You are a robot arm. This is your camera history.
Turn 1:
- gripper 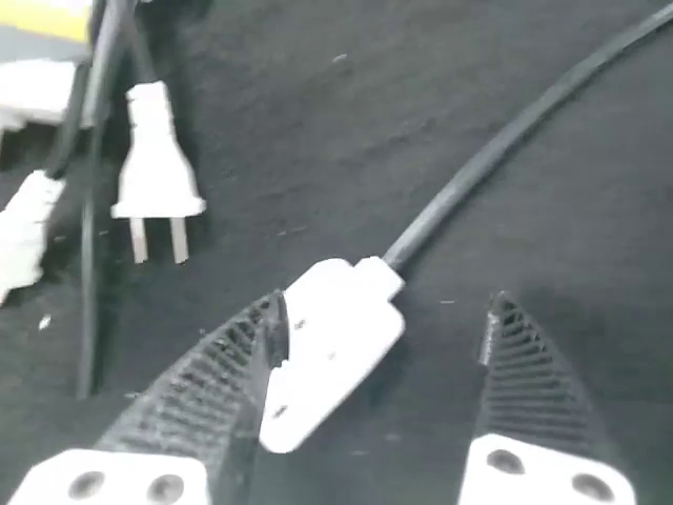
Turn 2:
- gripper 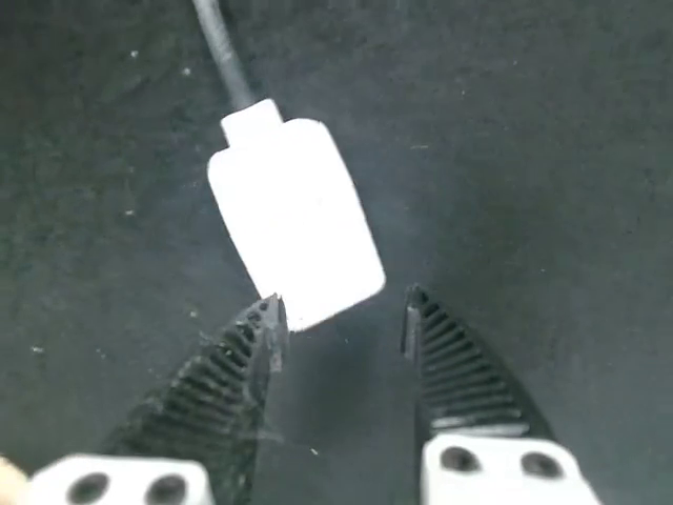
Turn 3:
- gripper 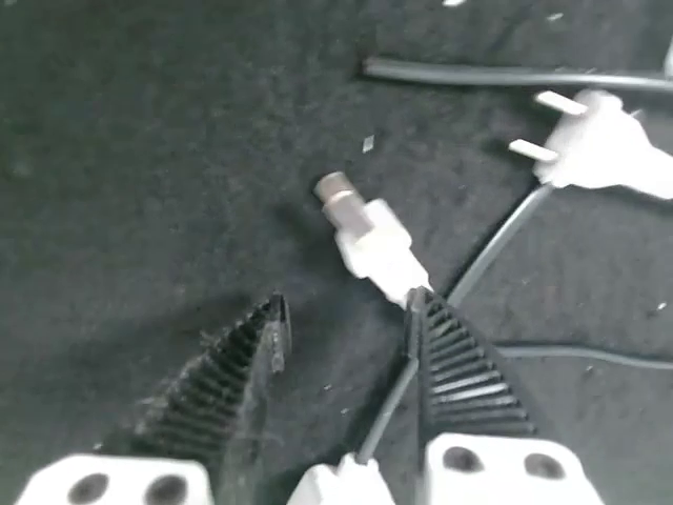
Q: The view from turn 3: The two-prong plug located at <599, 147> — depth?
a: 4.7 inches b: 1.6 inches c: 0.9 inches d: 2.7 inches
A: a
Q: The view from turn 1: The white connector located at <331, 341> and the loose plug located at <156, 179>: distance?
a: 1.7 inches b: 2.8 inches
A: b
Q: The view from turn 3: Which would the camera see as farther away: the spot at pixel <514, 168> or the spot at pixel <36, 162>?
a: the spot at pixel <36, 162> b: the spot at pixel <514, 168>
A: b
